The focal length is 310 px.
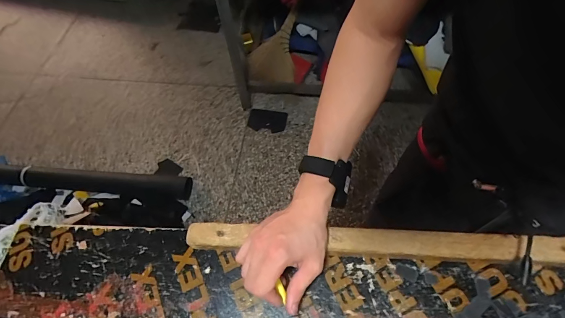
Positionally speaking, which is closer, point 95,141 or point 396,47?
point 396,47

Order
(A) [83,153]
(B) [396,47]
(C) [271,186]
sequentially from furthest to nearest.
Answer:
(A) [83,153], (C) [271,186], (B) [396,47]

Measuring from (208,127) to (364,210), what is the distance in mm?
923

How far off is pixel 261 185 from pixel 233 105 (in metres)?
0.531

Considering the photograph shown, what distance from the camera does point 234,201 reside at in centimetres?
150.4

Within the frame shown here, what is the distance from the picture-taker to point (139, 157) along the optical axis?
64.29 inches

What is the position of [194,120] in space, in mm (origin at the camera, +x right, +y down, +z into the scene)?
(-492, -217, 1720)

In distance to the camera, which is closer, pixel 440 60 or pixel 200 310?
pixel 200 310

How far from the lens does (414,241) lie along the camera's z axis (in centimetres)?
42.7

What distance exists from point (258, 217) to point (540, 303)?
1186 mm

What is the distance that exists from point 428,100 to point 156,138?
1.496 meters

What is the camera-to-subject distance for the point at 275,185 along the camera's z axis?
5.033 feet

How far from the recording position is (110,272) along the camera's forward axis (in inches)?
18.10

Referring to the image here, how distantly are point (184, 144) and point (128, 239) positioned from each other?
121.4 centimetres

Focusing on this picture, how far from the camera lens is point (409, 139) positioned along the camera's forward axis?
1763mm

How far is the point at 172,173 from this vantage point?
1527 mm

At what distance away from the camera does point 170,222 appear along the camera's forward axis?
1406mm

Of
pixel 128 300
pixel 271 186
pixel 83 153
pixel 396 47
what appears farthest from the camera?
pixel 83 153

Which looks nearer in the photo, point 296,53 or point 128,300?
point 128,300

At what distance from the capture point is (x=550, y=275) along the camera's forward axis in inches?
16.90

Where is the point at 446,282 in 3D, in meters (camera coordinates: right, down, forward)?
(0.226, 0.170, 0.431)

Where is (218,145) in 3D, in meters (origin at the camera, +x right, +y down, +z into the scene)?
(-0.346, -0.074, 1.662)

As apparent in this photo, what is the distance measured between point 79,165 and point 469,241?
71.56 inches
